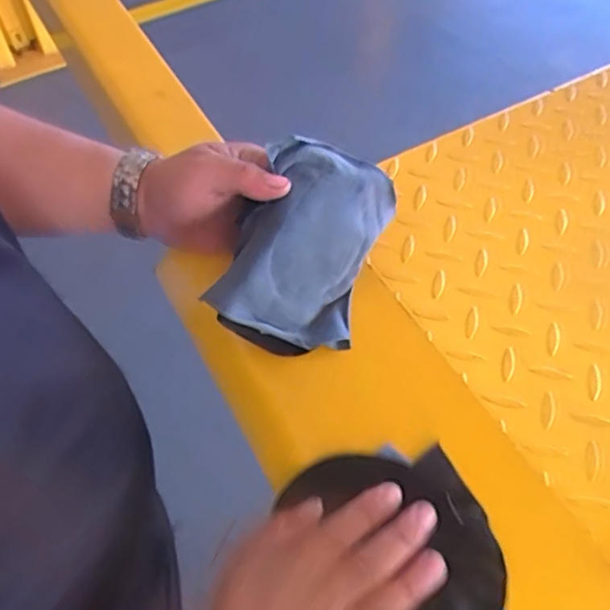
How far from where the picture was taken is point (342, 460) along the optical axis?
1.336 feet

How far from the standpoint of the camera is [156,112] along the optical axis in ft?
2.402

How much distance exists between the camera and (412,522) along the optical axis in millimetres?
366

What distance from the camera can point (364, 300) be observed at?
1.508 feet

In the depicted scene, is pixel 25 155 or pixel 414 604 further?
pixel 25 155

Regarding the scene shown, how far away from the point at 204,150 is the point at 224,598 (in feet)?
0.943

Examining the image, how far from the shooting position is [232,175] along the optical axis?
16.50 inches

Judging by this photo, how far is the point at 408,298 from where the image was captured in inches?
19.08

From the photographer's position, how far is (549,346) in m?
0.461

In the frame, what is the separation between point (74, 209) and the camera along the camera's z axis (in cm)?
45.5

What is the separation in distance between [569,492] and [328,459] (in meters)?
0.154

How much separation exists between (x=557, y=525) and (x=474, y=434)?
2.76 inches

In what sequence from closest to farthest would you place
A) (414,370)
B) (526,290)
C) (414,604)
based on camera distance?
1. (414,604)
2. (414,370)
3. (526,290)

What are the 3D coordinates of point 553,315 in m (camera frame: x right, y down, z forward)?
(0.187, 0.008, 0.476)

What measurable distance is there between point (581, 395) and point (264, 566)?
0.244 metres

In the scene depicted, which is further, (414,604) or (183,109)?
(183,109)

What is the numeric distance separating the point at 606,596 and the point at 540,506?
0.056m

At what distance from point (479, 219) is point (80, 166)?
0.318 m

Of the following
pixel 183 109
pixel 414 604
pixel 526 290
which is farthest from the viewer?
pixel 183 109

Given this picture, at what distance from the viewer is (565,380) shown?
0.446 metres

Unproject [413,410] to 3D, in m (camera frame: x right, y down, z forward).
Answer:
(0.072, 0.071, 0.422)

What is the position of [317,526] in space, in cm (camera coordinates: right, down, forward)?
(0.8, 13.4, 38.1)
